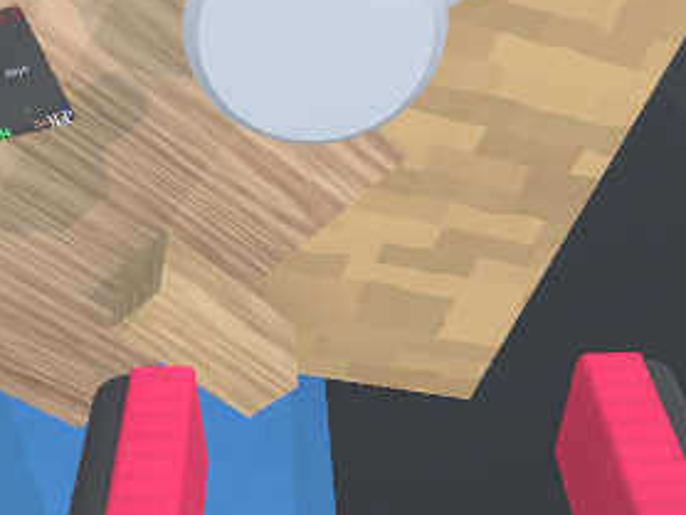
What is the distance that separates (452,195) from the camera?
15.99 inches

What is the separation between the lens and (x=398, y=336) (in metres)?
0.465

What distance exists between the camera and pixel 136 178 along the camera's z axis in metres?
0.385

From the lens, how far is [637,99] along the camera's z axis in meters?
0.379

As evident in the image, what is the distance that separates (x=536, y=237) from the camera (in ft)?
1.401

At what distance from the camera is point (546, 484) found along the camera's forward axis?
2.211m

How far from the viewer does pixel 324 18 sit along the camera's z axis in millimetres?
211
